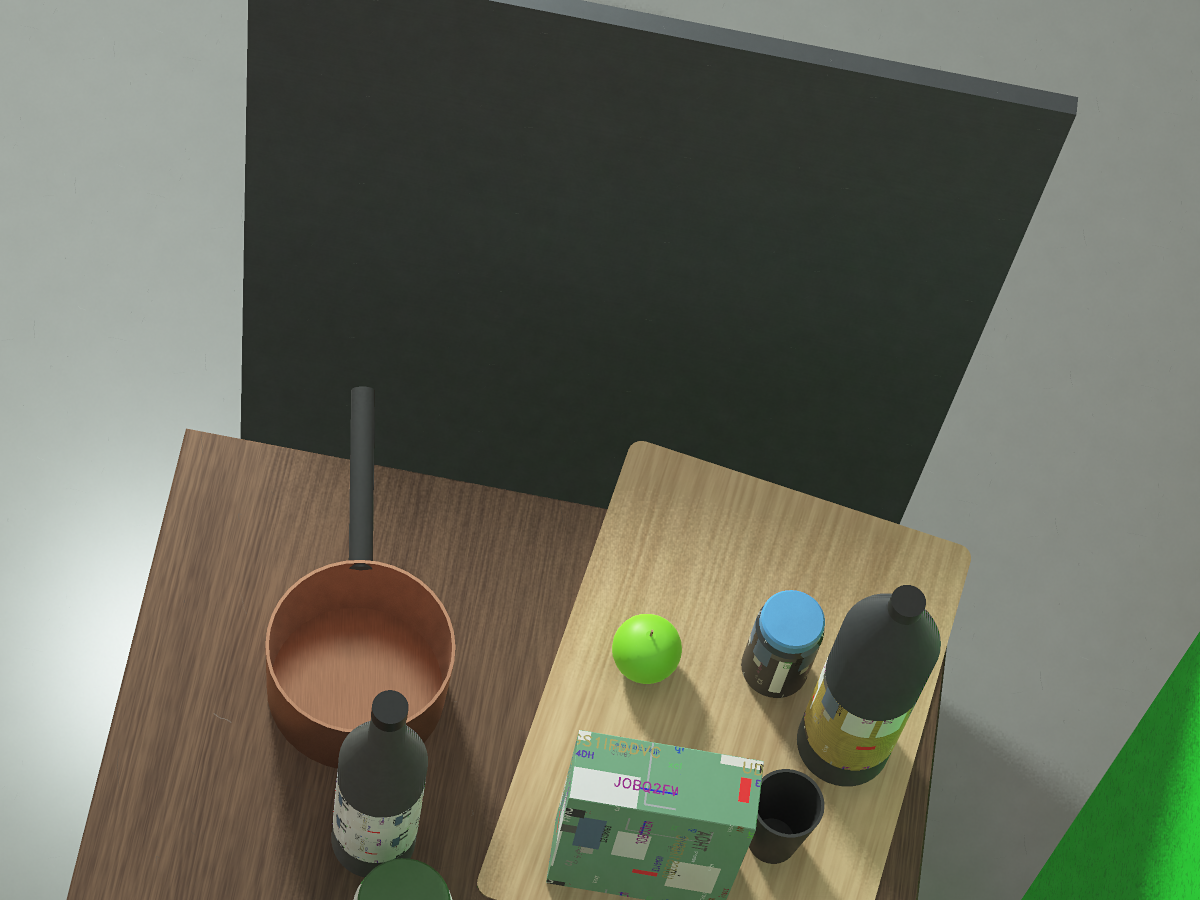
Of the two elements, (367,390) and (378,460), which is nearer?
(367,390)

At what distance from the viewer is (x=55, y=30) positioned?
424.9 cm

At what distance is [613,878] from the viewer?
109.99 inches

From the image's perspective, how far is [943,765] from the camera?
152.93 inches

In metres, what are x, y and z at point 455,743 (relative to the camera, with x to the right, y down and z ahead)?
(-0.133, 0.269, 2.883)

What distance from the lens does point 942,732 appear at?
390.5 centimetres

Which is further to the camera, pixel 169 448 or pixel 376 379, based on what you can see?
pixel 169 448

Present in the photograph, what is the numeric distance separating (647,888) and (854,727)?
235 mm

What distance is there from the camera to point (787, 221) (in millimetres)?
3112

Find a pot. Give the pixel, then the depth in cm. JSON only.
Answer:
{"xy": [356, 630], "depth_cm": 292.1}

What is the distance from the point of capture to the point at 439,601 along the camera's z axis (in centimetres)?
284.4

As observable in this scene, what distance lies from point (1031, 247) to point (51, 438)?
1336mm

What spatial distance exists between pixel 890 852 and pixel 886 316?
0.620 metres

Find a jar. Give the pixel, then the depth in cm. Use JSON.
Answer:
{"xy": [783, 644], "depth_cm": 283.8}

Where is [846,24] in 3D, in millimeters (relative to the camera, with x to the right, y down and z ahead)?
(345, -596, 4398)

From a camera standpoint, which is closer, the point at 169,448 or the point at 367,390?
the point at 367,390

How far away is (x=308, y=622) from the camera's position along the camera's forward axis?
2919mm

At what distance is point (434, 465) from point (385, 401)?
0.479ft

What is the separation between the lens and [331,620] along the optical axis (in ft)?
9.590
